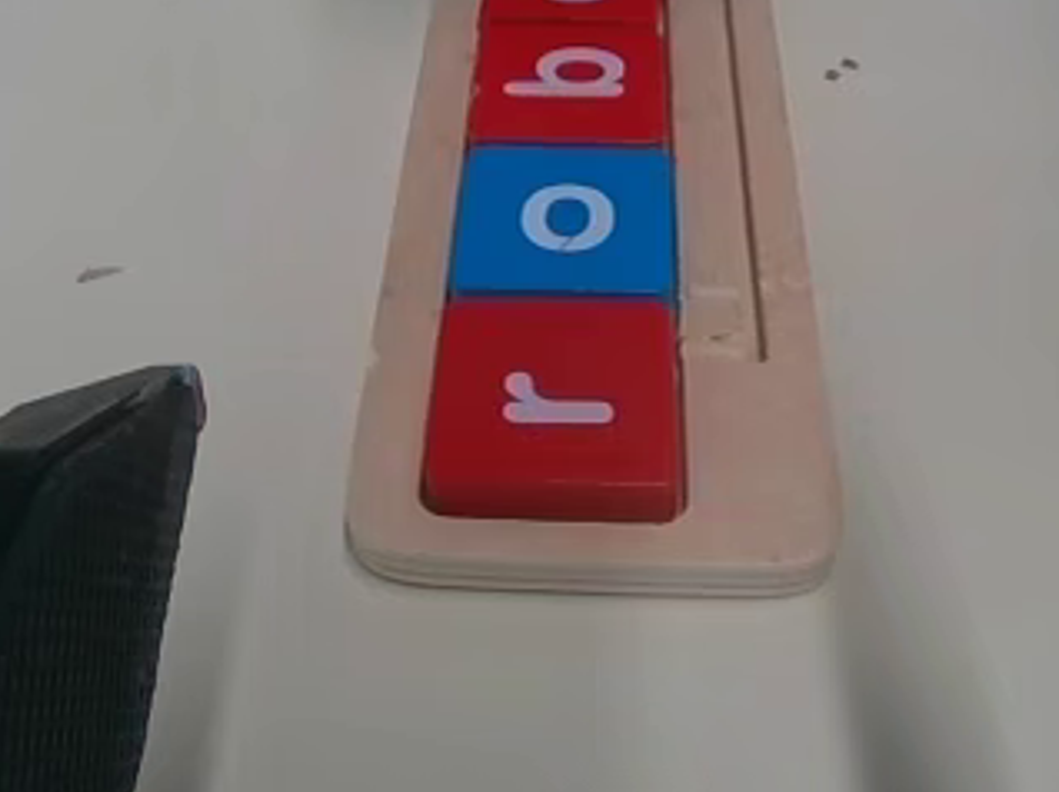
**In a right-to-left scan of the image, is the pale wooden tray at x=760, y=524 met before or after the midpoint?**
Before

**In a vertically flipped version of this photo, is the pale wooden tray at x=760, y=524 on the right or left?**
Right

